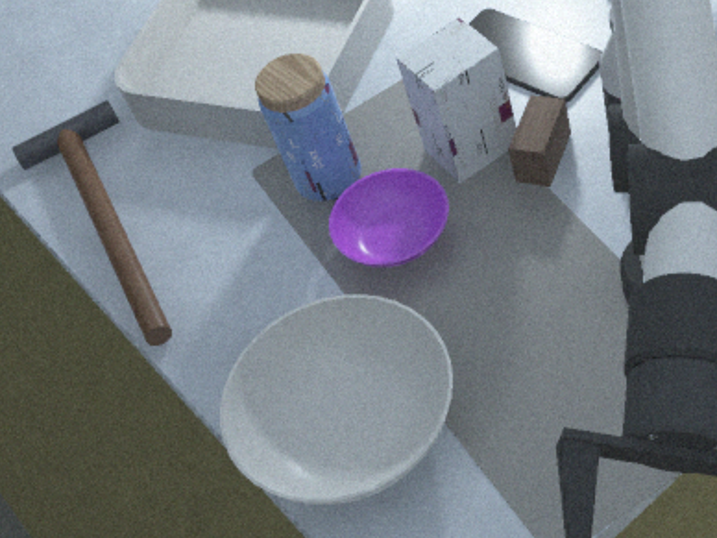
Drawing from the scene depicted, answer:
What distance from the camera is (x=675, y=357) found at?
2.145ft

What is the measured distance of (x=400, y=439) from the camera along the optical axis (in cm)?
104.1

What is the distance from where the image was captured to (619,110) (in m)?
0.919

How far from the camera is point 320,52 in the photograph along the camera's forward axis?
135.2 cm

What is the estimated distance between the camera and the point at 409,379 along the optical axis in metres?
1.065

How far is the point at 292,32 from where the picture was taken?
54.43 inches

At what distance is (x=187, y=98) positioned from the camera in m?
1.280

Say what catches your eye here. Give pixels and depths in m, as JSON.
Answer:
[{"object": "phone", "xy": [538, 56], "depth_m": 1.263}, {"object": "jar", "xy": [307, 126], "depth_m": 1.141}, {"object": "block", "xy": [540, 141], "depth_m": 1.140}]

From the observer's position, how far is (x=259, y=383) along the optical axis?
1.075m
